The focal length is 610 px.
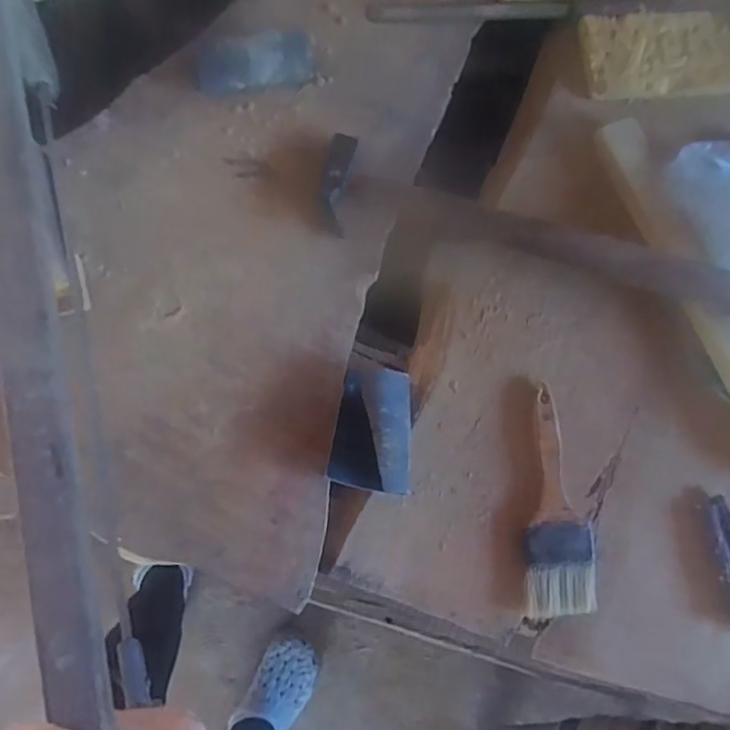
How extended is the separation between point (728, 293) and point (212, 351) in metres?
0.438

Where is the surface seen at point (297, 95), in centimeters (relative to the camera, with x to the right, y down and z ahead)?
(-6.1, -24.5, 55.5)

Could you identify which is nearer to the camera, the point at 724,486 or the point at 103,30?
the point at 724,486

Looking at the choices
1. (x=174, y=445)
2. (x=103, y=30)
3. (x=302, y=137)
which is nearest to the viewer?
(x=174, y=445)

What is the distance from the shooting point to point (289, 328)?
516mm

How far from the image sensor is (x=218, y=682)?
48.47 inches

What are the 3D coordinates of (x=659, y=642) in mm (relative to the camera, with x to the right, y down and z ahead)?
(245, 230, 496)

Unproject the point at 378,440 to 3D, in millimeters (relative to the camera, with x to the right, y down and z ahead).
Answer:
(11, 58, 469)

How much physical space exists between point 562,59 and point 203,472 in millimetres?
504

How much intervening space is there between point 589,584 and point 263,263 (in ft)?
1.245

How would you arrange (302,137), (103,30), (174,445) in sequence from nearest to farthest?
(174,445) < (302,137) < (103,30)

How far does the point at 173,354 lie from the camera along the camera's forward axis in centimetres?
51.4

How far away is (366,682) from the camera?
125.5 cm

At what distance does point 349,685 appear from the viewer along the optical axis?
1253 mm

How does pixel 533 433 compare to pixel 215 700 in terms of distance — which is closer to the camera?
pixel 533 433

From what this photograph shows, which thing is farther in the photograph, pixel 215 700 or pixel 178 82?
pixel 215 700

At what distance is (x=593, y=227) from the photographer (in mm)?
519

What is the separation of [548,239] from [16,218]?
0.398 metres

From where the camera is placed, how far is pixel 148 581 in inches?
46.76

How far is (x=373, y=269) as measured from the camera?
1.753 ft

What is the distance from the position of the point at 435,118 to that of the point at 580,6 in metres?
0.186

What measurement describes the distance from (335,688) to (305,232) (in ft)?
3.505

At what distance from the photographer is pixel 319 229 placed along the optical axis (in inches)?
20.68
